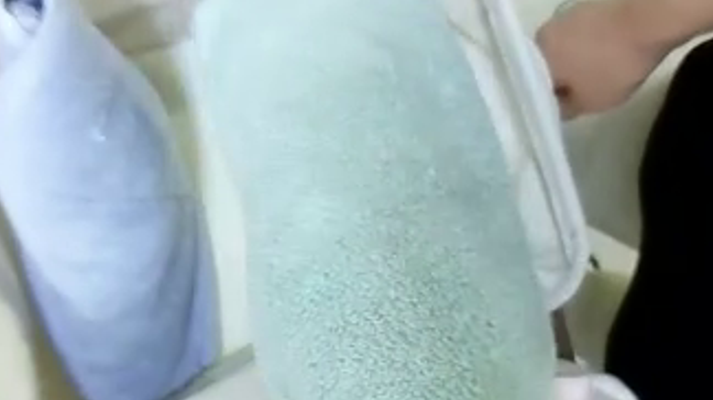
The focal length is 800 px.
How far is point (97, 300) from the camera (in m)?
0.35
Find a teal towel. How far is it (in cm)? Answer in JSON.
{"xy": [397, 306], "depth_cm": 12.2}
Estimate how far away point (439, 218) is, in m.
0.13
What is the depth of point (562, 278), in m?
0.35
